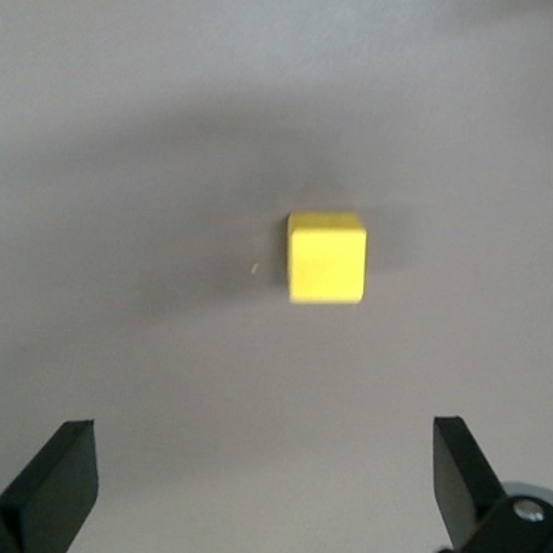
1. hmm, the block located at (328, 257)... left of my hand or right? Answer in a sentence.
Aligning the TCP with the block located at (328, 257) requires a shift to the right.
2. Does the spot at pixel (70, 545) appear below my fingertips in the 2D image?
Yes.
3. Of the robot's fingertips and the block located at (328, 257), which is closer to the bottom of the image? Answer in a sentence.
The robot's fingertips are nearer the bottom of the image than the block located at (328, 257).
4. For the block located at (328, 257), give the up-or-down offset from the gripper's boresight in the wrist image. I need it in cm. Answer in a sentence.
To line the gripper up with the block located at (328, 257) in its own frame, it must move 0.8 cm up.
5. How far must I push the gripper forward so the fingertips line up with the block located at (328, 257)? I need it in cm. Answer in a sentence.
The approach depth from the fingertips to the block located at (328, 257) is about 22.8 cm.
